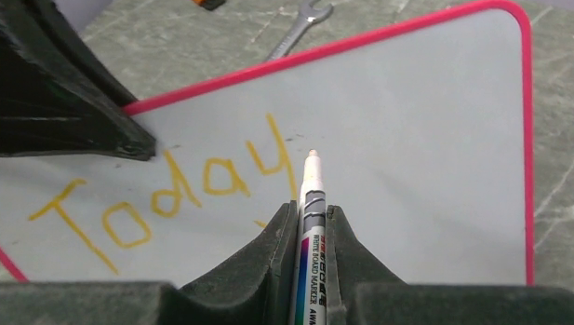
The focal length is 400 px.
Input: From where this photo was taken, how far away is the surface at (217, 239)? Use cm. Number only.
Output: 27.5
Input: Which is closer to the camera if you compare the surface at (540, 26) and the surface at (75, 180)?
Output: surface at (75, 180)
Input: What depth does the camera see the surface at (511, 83) at? Use cm. Number only.
Output: 23.7
